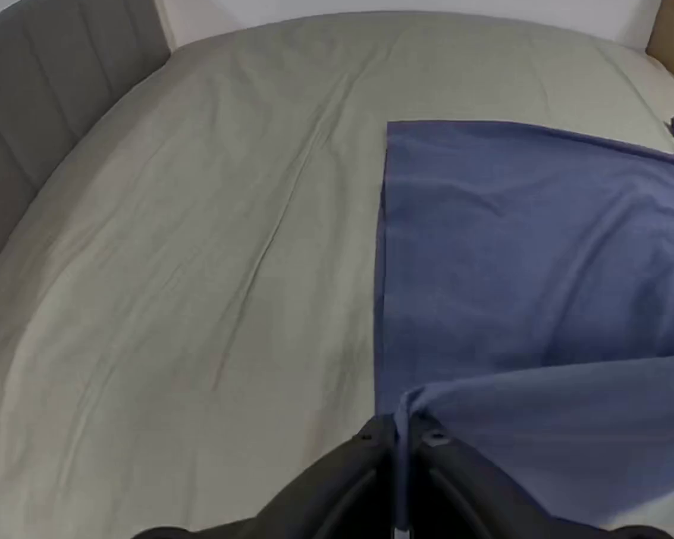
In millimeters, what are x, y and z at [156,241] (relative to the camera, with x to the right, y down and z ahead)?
(-181, -28, 312)

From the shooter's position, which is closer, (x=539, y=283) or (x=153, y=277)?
(x=539, y=283)

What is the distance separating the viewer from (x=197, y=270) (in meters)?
0.280

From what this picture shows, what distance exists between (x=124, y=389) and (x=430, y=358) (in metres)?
0.233

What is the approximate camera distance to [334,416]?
193 mm

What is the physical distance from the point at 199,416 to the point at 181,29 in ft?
3.655

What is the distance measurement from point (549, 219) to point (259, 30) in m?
0.886

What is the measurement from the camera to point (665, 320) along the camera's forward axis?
0.175 m

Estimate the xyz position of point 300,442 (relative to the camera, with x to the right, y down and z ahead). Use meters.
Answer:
(-0.025, 0.103, 0.187)

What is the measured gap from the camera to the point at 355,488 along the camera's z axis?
7.0cm

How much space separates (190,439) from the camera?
7.79 inches

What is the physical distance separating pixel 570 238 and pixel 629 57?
33.16 inches

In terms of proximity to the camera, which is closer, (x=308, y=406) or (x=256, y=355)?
(x=308, y=406)

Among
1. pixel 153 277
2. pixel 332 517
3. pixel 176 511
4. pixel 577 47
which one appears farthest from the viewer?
pixel 577 47

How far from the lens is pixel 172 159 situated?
0.398 metres

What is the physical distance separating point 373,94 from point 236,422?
41.0 cm

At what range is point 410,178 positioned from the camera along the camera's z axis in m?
0.302

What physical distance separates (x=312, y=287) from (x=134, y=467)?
7.50 inches

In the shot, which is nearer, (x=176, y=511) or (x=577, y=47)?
(x=176, y=511)

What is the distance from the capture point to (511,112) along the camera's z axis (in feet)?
1.184

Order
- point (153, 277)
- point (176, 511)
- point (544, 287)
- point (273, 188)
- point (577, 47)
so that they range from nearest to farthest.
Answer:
point (176, 511) < point (544, 287) < point (153, 277) < point (273, 188) < point (577, 47)

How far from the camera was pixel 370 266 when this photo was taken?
252 mm

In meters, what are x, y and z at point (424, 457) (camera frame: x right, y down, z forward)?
(0.021, 0.050, 0.078)
